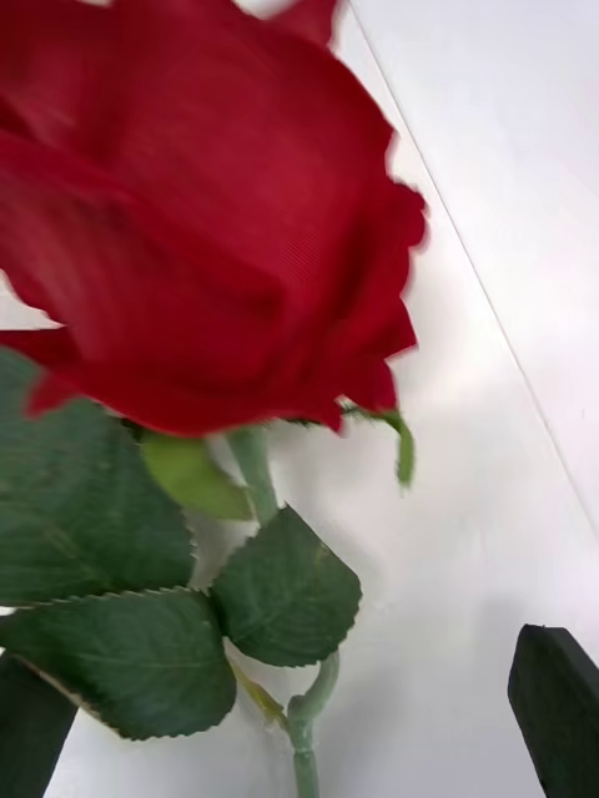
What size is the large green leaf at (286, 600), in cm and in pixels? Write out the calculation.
Physical size ≈ 3.1 cm
Edges: (239, 550), (333, 650)
Apparent size = √((333 - 239)² + (650 - 550)²) = 137 px
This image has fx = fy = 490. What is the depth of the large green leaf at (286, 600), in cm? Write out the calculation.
Distance = focal length · physical size / apparent size = 490 · 3.1 / 137 = 11.1 cm
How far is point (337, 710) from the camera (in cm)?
13.2
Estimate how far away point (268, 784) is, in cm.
12.9
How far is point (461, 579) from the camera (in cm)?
13.8
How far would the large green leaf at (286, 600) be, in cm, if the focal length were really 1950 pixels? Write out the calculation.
Distance = focal length · physical size / apparent size = 1950 · 3.1 / 137 = 44.1 cm
